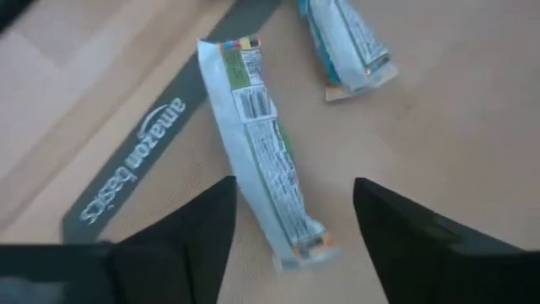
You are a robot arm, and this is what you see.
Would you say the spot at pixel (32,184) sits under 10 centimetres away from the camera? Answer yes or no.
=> no
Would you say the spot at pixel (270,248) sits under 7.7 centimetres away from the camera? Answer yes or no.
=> no
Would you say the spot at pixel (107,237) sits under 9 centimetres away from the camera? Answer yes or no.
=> no
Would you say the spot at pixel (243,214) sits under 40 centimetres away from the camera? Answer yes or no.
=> yes
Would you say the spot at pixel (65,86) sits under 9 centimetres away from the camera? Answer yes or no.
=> no
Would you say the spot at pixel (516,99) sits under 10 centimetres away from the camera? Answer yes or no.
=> no
